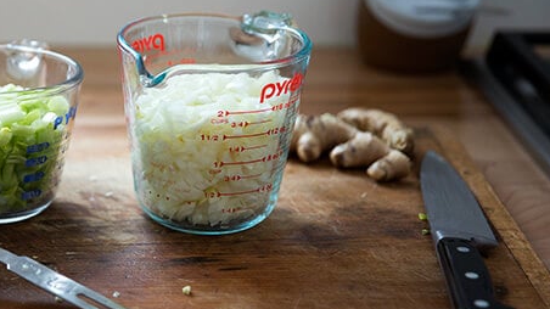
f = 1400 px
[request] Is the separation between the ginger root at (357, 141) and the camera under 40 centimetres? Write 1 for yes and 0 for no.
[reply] 0
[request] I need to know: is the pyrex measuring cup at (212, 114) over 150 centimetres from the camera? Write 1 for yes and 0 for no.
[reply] 0
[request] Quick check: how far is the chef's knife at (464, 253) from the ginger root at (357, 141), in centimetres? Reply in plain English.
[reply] The 3D distance between the chef's knife at (464, 253) and the ginger root at (357, 141) comes to 15.9 centimetres.
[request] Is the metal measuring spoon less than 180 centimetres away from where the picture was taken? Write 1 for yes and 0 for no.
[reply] 1
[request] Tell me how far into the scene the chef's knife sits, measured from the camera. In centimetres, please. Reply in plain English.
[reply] The chef's knife lies at roughly 75.8 centimetres from the camera.
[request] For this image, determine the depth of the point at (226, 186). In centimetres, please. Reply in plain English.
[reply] Relative to the camera, the point at (226, 186) sits at a depth of 79.2 centimetres.
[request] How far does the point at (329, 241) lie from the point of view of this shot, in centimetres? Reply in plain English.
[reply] Looking through the camera, the point at (329, 241) is about 80.8 centimetres away.
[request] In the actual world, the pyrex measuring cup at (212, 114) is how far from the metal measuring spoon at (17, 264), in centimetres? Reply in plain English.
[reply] Measured in 3D, the distance from the pyrex measuring cup at (212, 114) to the metal measuring spoon at (17, 264) is 13.5 centimetres.
